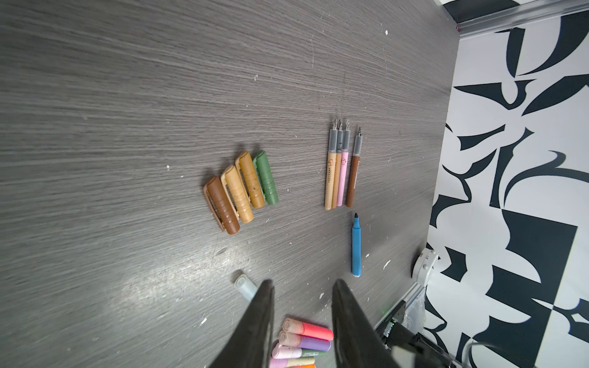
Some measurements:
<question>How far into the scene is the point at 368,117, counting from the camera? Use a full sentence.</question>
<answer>The estimated depth of the point at 368,117 from the camera is 350 mm.</answer>
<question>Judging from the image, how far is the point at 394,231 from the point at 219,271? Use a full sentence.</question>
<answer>The actual distance between the point at 394,231 and the point at 219,271 is close to 424 mm.</answer>
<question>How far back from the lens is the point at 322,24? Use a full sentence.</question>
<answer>In this image, the depth of the point at 322,24 is roughly 252 mm.</answer>
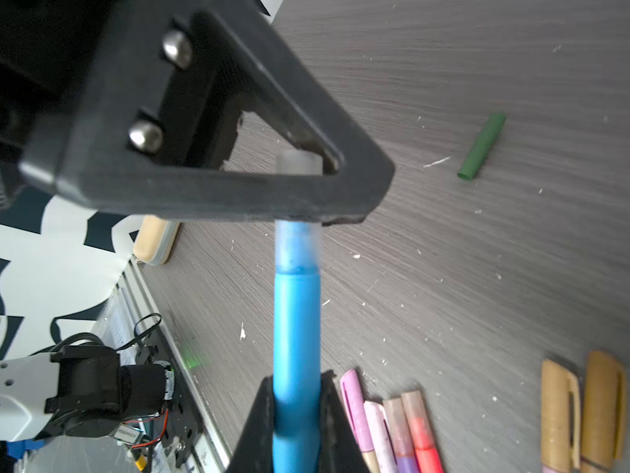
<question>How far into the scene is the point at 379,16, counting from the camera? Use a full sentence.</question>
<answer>The estimated depth of the point at 379,16 from the camera is 374 mm.</answer>
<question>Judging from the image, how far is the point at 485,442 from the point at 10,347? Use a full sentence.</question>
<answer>The actual distance between the point at 485,442 and the point at 10,347 is close to 798 mm.</answer>
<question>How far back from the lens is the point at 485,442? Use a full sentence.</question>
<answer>In this image, the depth of the point at 485,442 is roughly 195 mm.</answer>
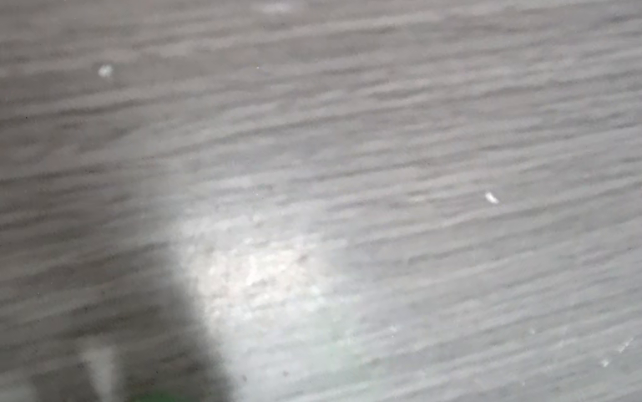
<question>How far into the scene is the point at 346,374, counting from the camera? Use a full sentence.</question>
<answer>The estimated depth of the point at 346,374 from the camera is 109 mm.</answer>
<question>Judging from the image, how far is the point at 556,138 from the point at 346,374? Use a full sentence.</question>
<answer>The actual distance between the point at 556,138 and the point at 346,374 is close to 52 mm.</answer>
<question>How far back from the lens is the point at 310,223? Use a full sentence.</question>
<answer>In this image, the depth of the point at 310,223 is roughly 89 mm.</answer>
